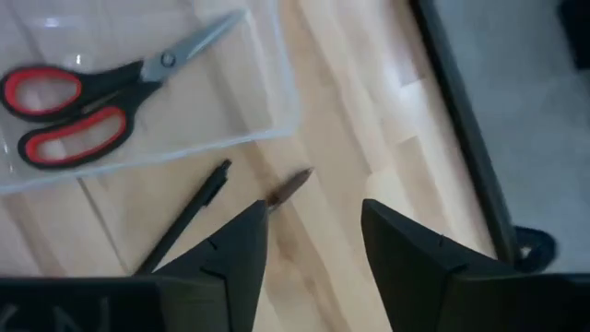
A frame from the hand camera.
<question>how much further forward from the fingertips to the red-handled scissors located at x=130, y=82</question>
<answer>approx. 13.9 centimetres</answer>
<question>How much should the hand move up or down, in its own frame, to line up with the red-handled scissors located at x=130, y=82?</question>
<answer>3.6 centimetres up</answer>
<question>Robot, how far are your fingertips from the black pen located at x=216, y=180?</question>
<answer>approx. 16.1 centimetres</answer>
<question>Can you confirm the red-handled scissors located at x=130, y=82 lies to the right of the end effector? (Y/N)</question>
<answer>N</answer>
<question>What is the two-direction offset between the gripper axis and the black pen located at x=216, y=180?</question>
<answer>7.6 centimetres left, 4.3 centimetres down</answer>
